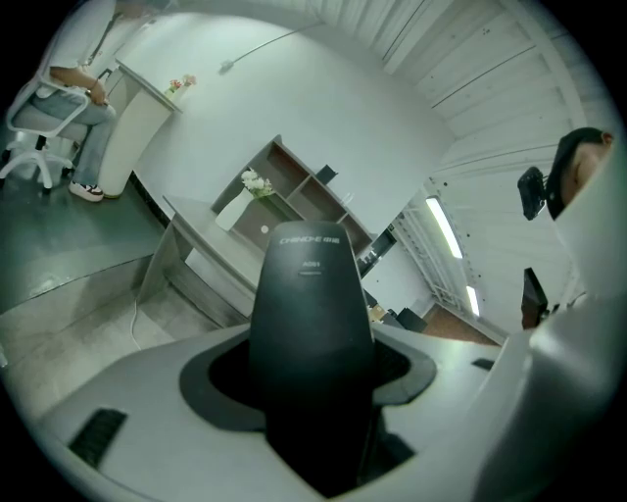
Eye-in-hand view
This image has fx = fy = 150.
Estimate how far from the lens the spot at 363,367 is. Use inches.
Close to 2.6 in.
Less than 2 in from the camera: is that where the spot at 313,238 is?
no
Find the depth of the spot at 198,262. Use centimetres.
The spot at 198,262 sits about 92.0 cm away.
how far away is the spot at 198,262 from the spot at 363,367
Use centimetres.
About 120.7 cm, straight-line.
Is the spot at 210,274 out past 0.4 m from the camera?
yes
